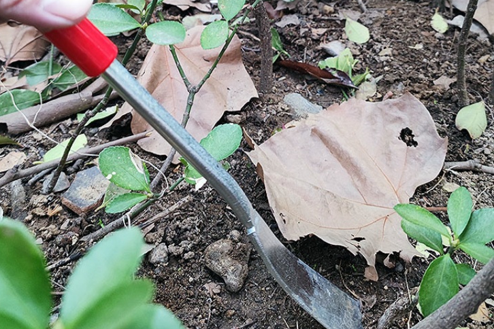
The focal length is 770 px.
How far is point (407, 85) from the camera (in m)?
0.56
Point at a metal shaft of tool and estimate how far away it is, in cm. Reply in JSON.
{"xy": [256, 228], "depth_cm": 41.6}
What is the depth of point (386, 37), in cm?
59.4
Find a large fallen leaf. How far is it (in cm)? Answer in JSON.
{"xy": [352, 173], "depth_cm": 47.8}
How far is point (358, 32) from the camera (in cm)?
59.9
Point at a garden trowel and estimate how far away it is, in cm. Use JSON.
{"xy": [99, 59], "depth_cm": 34.7}
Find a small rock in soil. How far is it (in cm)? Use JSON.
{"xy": [228, 262], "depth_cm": 44.8}
